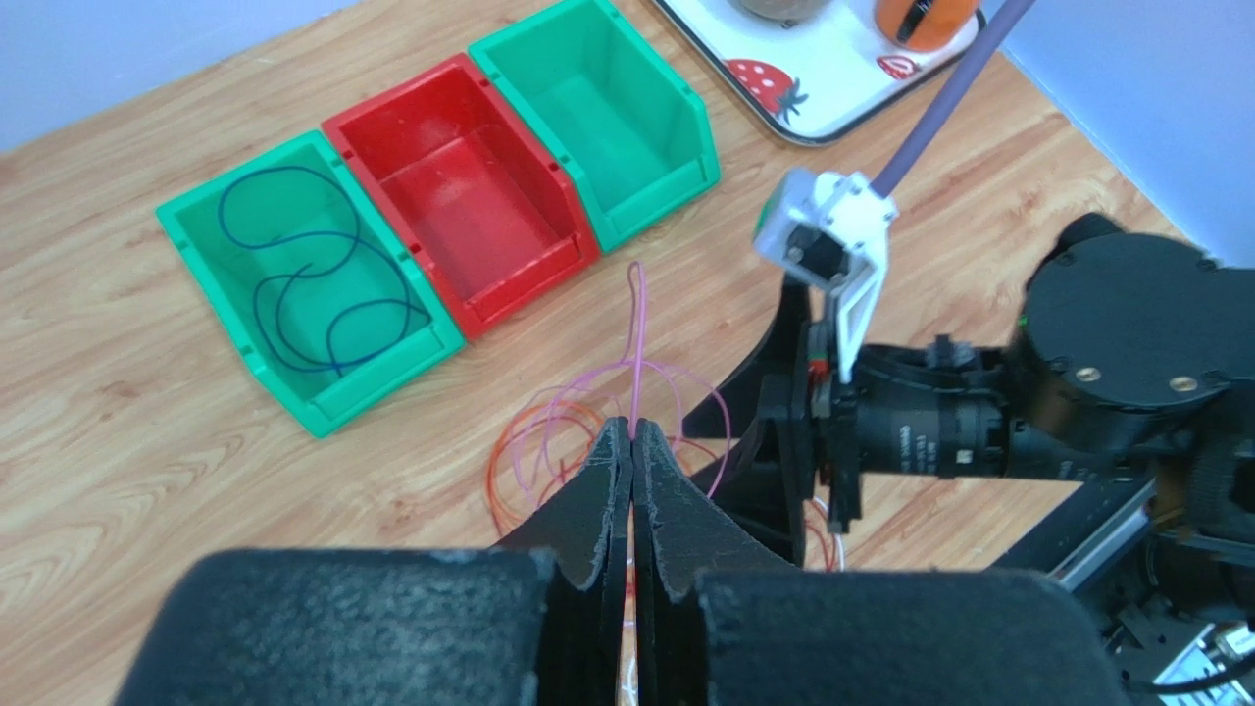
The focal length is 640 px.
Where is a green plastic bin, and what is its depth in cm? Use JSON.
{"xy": [337, 322], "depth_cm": 48.5}
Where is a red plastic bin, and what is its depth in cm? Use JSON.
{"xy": [464, 179], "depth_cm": 53.0}
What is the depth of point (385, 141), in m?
0.488
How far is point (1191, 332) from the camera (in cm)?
17.5
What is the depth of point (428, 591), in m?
0.032
